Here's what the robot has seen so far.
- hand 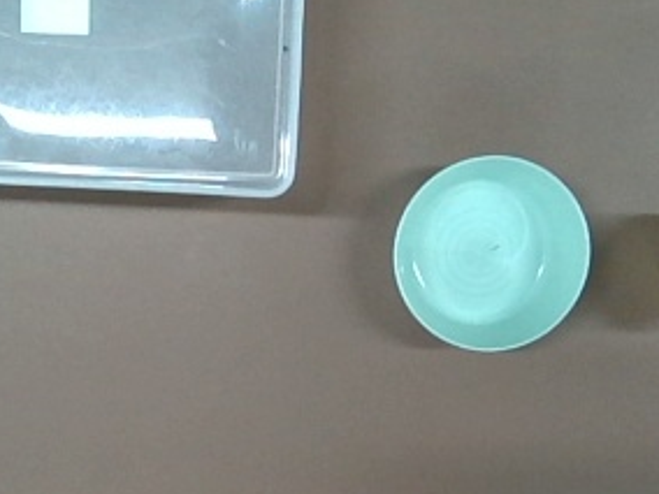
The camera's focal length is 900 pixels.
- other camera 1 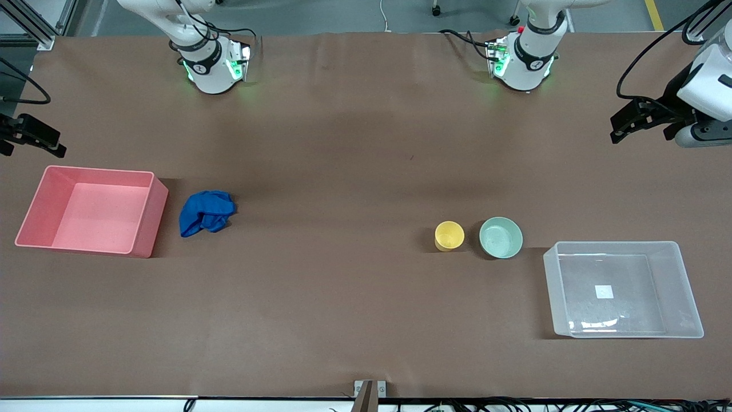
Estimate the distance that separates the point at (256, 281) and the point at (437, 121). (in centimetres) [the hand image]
15.7
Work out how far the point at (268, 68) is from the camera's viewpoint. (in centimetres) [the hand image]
59.8
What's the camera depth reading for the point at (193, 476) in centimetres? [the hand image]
60.4
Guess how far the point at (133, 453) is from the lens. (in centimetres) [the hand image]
60.3
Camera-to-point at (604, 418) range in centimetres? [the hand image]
60.8
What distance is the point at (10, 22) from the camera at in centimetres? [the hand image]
59.5
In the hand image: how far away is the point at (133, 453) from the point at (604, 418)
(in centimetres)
32.2
